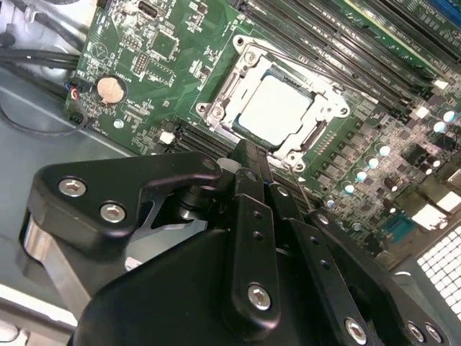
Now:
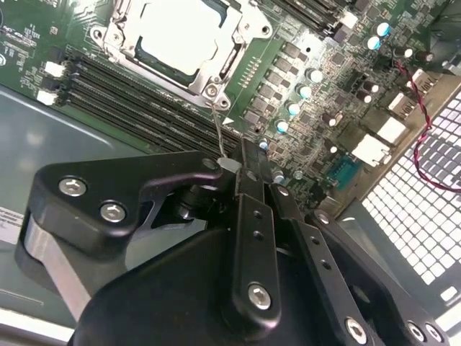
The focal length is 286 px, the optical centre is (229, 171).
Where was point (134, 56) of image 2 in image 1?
[231, 128]
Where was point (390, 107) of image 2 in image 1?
[449, 180]
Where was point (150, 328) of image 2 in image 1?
on the gripper
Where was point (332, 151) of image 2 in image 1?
[391, 211]
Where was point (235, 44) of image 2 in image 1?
[317, 121]
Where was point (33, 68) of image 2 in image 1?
[144, 130]
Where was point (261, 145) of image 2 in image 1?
[329, 201]
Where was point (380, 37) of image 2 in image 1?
[446, 123]
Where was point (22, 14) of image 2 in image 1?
[143, 91]
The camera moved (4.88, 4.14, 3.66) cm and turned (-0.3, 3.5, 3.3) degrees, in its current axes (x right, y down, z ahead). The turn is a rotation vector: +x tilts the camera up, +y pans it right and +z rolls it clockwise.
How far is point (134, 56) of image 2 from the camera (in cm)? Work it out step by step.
Same point in image 1: (231, 128)
Lens distortion: small
With the camera's turn undone = (231, 128) rotated by (0.3, -3.5, -3.3) degrees = (211, 127)
Disparity in x = 211 - 134 = 77 px
Pixels from centre = 211 - 229 = -18 px
Depth = (focal length * move right - pixels from centre * move ahead) / disparity = (286 * 4.88 - (-18) * 3.66) / 77 = (1395.68 - (-65.88)) / 77 = 1461.56 / 77 = 19.0 cm
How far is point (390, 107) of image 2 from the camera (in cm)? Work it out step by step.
Same point in image 1: (449, 180)
Lens distortion: small
With the camera's turn undone = (449, 180) rotated by (0.3, -3.5, -3.3) degrees = (423, 167)
Disparity in y = 167 - 107 = 60 px
Pixels from centre = 167 - 171 = -4 px
Depth = (focal length * move down - pixels from centre * move ahead) / disparity = (286 * 4.14 - (-4) * 3.66) / 60 = (1184.04 - (-14.64)) / 60 = 1198.68 / 60 = 20.0 cm
